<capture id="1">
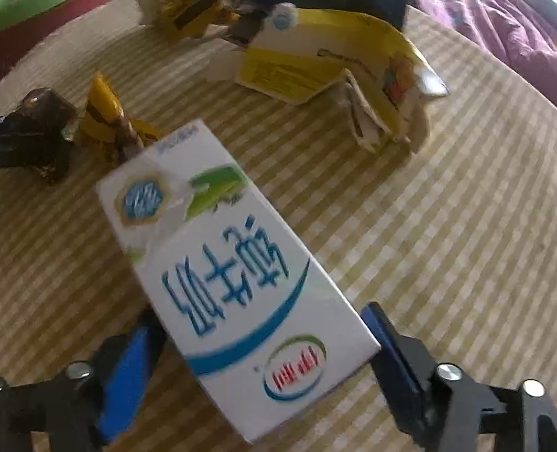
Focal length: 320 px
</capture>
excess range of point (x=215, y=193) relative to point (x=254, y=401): 2.3 centimeters
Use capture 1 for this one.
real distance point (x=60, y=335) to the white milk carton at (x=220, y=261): 9.0 centimeters
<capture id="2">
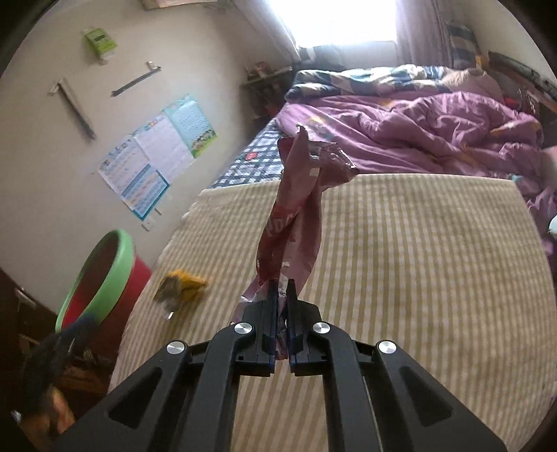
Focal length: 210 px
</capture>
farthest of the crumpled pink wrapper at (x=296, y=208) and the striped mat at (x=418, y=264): The striped mat
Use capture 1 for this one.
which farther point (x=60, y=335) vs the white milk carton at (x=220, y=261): Point (x=60, y=335)
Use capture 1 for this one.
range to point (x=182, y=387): 10.4 centimeters
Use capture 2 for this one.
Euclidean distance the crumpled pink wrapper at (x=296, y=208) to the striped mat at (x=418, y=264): 13.6 centimeters
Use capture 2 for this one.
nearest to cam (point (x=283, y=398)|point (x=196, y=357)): Point (x=196, y=357)
